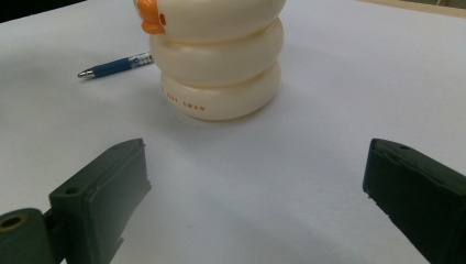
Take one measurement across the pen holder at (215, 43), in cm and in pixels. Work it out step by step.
Real size ~ 8.7 cm
Edges: (154, 59), (277, 59)
Size in the image = 277 - 154 = 123 px
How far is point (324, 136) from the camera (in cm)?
17.2
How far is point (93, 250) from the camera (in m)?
0.06
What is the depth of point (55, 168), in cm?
17.0
